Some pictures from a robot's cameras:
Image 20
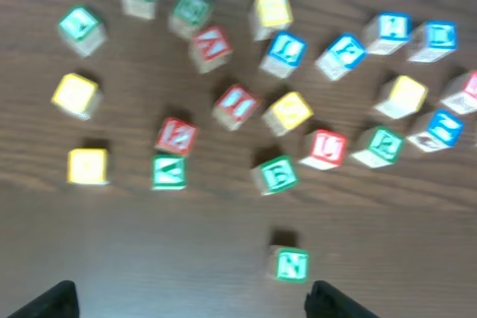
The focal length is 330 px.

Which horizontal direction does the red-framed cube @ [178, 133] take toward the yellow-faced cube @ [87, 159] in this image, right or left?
Left.

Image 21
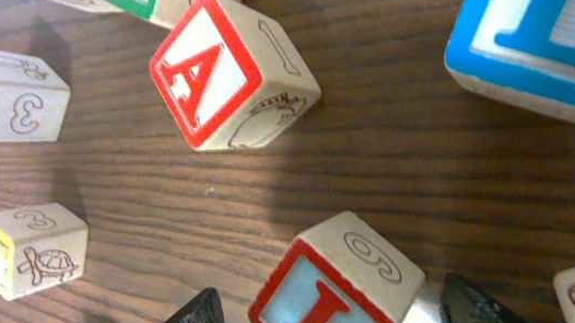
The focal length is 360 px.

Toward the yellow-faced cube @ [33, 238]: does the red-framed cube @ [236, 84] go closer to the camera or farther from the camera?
Farther.

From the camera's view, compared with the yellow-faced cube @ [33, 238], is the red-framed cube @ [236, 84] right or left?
Right.

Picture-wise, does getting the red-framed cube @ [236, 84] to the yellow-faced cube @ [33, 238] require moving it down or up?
Down.

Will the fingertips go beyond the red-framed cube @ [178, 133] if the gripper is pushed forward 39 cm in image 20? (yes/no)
Yes.

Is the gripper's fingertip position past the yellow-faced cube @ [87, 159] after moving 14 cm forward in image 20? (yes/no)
No.

